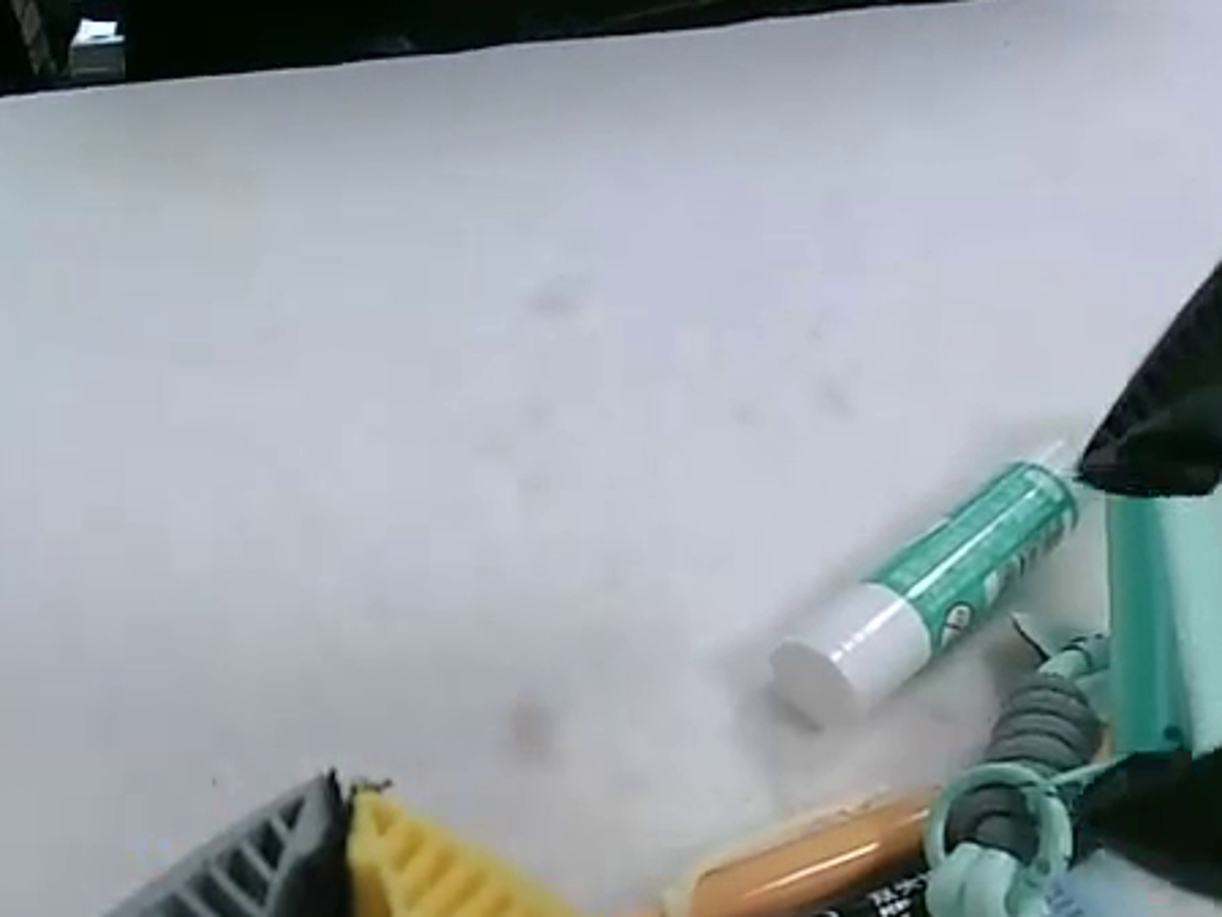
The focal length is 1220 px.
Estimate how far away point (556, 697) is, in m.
0.241
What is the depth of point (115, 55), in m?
0.578
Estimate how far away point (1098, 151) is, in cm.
34.3
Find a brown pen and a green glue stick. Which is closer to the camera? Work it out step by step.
Brown pen: pixel (850, 850), depth ≈ 20.9 cm
Green glue stick: pixel (923, 599), depth ≈ 23.1 cm
Depths: 20.9 < 23.1
Closer to the camera: brown pen
